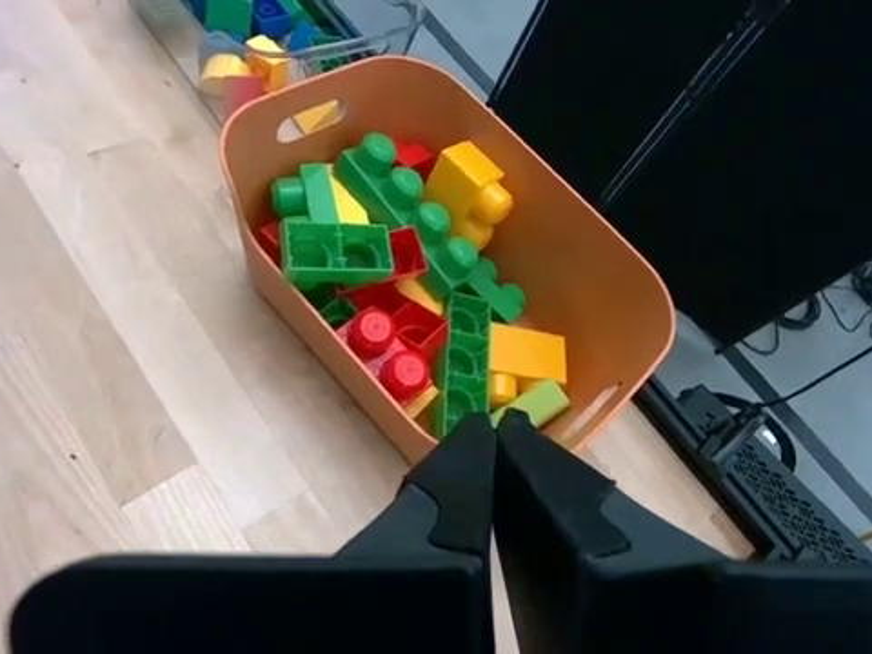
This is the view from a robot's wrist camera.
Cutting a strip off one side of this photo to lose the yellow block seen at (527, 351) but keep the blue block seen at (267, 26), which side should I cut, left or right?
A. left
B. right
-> B.
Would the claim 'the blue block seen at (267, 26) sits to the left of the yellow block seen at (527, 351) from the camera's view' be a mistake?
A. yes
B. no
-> B.
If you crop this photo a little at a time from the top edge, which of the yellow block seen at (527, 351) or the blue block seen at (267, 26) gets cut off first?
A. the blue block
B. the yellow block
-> A.
